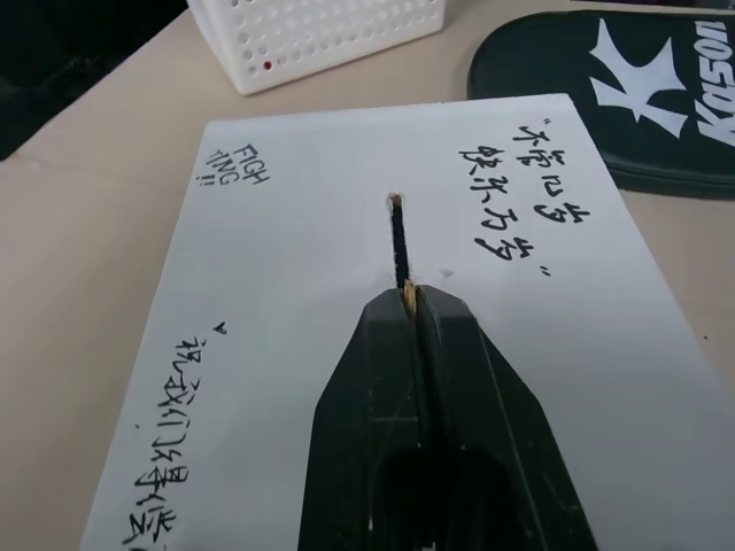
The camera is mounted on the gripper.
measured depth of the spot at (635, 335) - 109 millimeters.
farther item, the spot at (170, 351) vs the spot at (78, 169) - The spot at (78, 169).
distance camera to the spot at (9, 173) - 386 millimeters.
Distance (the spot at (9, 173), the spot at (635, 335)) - 479 millimeters.
